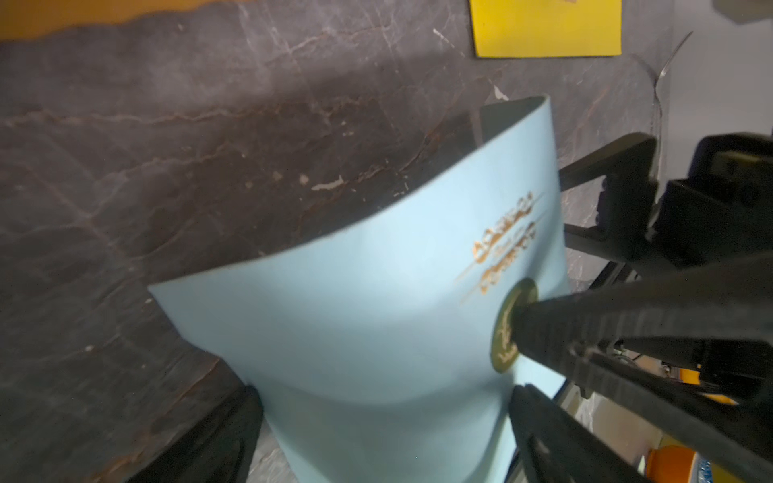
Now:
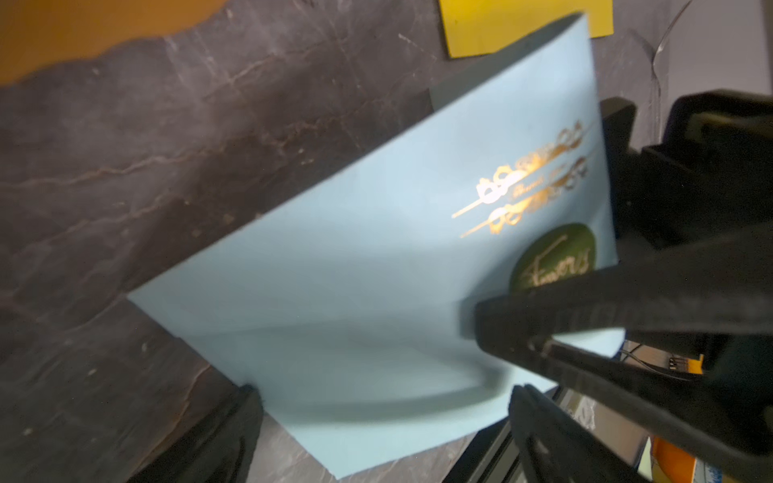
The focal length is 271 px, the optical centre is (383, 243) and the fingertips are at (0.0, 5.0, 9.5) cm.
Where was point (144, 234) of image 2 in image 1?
[205, 179]
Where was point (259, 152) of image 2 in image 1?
[308, 118]
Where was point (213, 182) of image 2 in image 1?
[267, 140]
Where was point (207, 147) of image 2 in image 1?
[264, 107]
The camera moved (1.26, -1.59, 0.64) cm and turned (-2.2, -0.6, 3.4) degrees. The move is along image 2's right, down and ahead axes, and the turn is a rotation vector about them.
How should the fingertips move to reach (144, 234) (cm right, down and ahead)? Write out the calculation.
Same point in image 1: (205, 179)
Lens distortion: small
With the camera's turn undone = (205, 179) rotated by (2.2, 0.6, -3.4) degrees = (204, 179)
Disparity in x = 204 − 144 = 60 px
Pixels from centre = 204 − 383 = -179 px
Depth = (focal length × move right − pixels from centre × move ahead) ÷ disparity = (271 × 1.26 − (-179) × 0.64) ÷ 60 = (341.46 − (-114.56)) ÷ 60 = 456.02 ÷ 60 = 7.6 cm
Right of the camera = (x − centre x) × depth ÷ focal length = (144 − 383) × 7.6 ÷ 271 = -6.7 cm
Down from the camera = (y − centre y) × depth ÷ focal length = (234 − 243) × 7.6 ÷ 271 = -0.3 cm
Offset = (right, down, depth) − fingertips = (-6.7, -0.3, 7.6) − (0.0, 5.0, 9.5) = (-6.7, -5.3, -1.9) cm
Between the fingers? no
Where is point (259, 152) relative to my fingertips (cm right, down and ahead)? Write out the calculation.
Same point in image 1: (308, 118)
Lens distortion: small
With the camera's turn undone = (308, 118) rotated by (2.2, 0.6, -3.4) degrees = (302, 110)
Disparity in x = 302 − 259 = 43 px
Pixels from centre = 302 − 383 = -81 px
Depth = (focal length × move right − pixels from centre × move ahead) ÷ disparity = (271 × 1.26 − (-81) × 0.64) ÷ 43 = (341.46 − (-51.84)) ÷ 43 = 393.3 ÷ 43 = 9.1 cm
Right of the camera ≈ -4.2 cm
Down from the camera ≈ -2.9 cm
Offset = (right, down, depth) − fingertips = (-4.2, -2.9, 9.1) − (0.0, 5.0, 9.5) = (-4.2, -7.9, -0.4) cm
Between the fingers? no
